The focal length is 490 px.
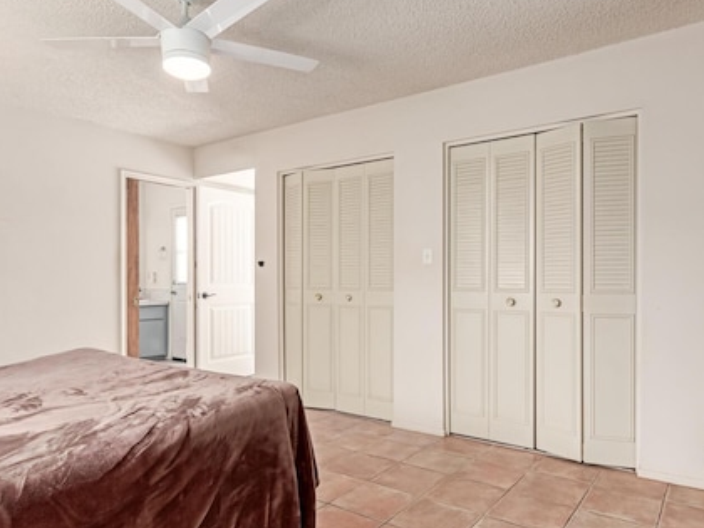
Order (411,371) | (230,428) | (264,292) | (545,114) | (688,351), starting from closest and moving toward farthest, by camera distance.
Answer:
1. (230,428)
2. (688,351)
3. (545,114)
4. (411,371)
5. (264,292)

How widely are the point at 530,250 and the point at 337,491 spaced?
6.08 feet

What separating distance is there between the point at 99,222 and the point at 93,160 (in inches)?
20.6

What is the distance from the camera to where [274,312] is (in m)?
4.45

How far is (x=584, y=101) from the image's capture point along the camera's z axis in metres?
2.92

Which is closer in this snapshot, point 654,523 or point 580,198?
point 654,523

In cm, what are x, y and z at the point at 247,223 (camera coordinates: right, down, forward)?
(-120, -46, 574)

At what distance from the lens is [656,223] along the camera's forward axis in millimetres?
2662

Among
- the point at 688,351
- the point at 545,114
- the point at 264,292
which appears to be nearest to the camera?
the point at 688,351

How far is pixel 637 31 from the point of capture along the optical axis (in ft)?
8.76

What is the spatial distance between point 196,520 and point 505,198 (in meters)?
2.60

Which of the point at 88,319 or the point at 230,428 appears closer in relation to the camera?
the point at 230,428

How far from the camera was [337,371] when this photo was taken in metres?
4.13

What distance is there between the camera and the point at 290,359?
14.4 ft

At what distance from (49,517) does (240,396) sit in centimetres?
70

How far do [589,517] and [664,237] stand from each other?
59.3 inches

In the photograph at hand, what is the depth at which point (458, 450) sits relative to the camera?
3.16 m

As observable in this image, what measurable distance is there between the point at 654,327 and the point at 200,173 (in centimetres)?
420

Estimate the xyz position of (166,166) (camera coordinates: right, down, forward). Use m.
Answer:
(-1.78, -0.93, 4.87)

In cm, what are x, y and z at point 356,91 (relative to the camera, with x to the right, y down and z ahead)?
(4, -123, 357)

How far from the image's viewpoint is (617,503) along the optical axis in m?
2.37

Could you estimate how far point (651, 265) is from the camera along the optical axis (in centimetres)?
267

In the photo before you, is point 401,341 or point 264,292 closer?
point 401,341
